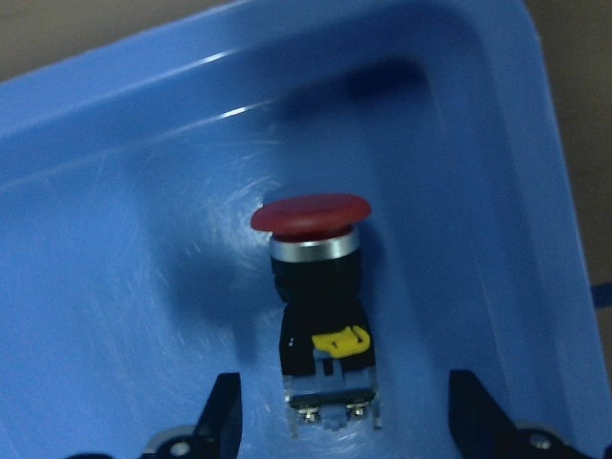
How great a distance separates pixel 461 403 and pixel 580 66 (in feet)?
0.393

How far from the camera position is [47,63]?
14.9 cm

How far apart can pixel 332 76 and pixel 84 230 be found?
10.3 centimetres

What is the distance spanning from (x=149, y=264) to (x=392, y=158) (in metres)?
0.096

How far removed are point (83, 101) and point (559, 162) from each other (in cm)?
13.8

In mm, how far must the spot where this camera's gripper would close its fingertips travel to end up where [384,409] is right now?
28

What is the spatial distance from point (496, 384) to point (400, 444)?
0.149 ft

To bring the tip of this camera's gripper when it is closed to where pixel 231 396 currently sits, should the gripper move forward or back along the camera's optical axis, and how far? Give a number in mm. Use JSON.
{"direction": "back", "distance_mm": 26}

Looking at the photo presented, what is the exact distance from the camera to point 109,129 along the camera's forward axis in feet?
0.462

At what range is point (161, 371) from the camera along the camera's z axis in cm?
17.2

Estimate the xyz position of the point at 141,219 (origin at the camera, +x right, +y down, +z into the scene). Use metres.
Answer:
(-0.060, -0.004, 0.159)

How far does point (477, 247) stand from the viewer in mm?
160

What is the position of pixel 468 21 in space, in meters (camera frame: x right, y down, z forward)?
(0.044, -0.058, 0.122)

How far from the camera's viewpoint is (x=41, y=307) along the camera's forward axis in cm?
16.5

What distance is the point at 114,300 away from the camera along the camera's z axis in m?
0.165

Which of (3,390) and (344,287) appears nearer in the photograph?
(344,287)

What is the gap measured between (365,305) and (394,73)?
0.084 metres

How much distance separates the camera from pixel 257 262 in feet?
0.538

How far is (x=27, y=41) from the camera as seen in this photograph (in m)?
0.147

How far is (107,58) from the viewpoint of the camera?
0.123m

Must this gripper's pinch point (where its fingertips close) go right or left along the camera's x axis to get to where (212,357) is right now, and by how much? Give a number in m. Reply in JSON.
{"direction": "left", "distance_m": 0.049}

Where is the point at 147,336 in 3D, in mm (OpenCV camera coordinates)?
(-61, 40, 169)

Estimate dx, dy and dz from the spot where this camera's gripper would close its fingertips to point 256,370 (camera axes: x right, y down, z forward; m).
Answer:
(-0.033, -0.003, 0.012)

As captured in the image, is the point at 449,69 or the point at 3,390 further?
the point at 3,390

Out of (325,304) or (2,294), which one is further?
(2,294)
